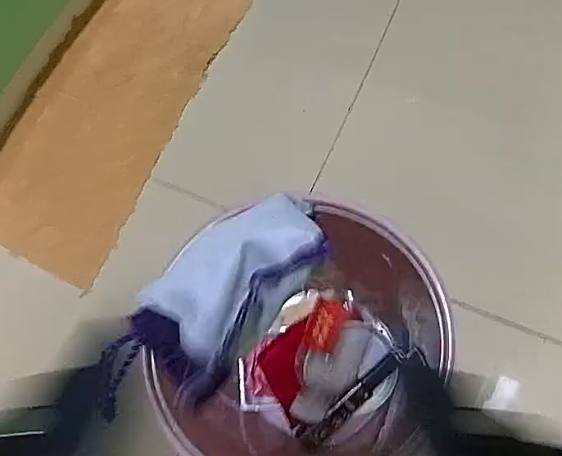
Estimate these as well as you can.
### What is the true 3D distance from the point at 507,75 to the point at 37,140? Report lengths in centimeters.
66.9 centimeters

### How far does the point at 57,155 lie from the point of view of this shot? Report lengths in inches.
26.2 inches

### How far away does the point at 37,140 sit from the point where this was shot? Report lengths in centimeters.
68.2 centimeters

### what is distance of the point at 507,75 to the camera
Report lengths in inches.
23.2 inches

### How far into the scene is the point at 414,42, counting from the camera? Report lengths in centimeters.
62.9 centimeters

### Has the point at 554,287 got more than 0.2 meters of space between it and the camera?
yep

